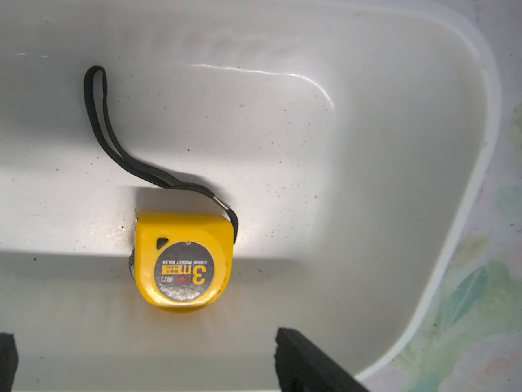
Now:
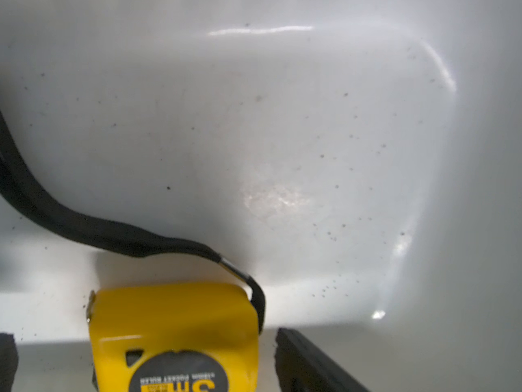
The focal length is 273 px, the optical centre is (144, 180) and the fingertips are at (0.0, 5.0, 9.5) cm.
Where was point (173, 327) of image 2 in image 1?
[187, 227]
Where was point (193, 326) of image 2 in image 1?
[198, 228]
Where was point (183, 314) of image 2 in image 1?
[191, 222]
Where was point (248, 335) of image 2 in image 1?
[228, 240]
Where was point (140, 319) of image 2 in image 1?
[167, 221]
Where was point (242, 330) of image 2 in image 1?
[225, 236]
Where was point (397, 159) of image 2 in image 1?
[311, 150]
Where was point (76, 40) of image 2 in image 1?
[153, 59]
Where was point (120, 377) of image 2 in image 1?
[151, 257]
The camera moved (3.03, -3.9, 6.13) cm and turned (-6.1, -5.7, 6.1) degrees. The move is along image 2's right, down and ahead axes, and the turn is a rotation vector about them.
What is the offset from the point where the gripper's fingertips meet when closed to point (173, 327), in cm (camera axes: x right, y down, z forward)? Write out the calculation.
Match in image 1: (187, 227)
Lens distortion: small
Without the rotation = (187, 227) rotated by (6.1, 5.7, -6.1) degrees = (218, 192)
Disparity in y = 192 − 327 = -135 px
Pixels from centre = 192 − 180 = 12 px
Depth = (focal length × move down − pixels from centre × move ahead) ÷ disparity = (273 × (-3.9) − 12 × 6.13) ÷ (-135) = (-1064.7 − 73.56) ÷ (-135) = -1138.26 ÷ (-135) = 8.4 cm
Right of the camera ≈ 0.9 cm
Down from the camera ≈ 4.2 cm
Offset = (right, down, depth) − fingertips = (0.9, 4.2, 8.4) − (0.0, 5.0, 9.5) = (0.9, -0.8, -1.1) cm
Is that point where the fingertips would close? maybe
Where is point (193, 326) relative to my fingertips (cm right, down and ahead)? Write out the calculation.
Match in image 1: (198, 228)
Lens distortion: small
Without the rotation = (198, 228) rotated by (6.1, 5.7, -6.1) degrees = (229, 192)
Disparity in y = 192 − 326 = -134 px
Pixels from centre = 192 − 180 = 12 px
Depth = (focal length × move down − pixels from centre × move ahead) ÷ disparity = (273 × (-3.9) − 12 × 6.13) ÷ (-134) = (-1064.7 − 73.56) ÷ (-134) = -1138.26 ÷ (-134) = 8.5 cm
Right of the camera ≈ 1.5 cm
Down from the camera ≈ 4.2 cm
Offset = (right, down, depth) − fingertips = (1.5, 4.2, 8.5) − (0.0, 5.0, 9.5) = (1.5, -0.8, -1.0) cm
Is that point where the fingertips would close? maybe
